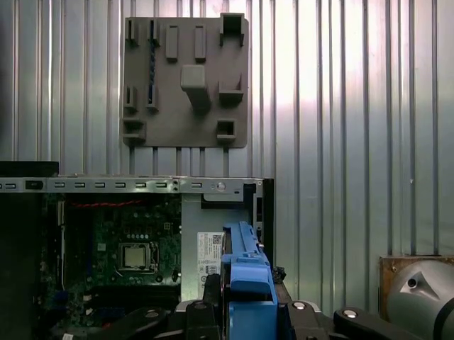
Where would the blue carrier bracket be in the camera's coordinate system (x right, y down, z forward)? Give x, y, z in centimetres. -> [1.1, 5.5, 11.7]
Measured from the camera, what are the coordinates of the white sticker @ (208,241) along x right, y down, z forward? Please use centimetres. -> [-2.0, 7.6, 31.4]
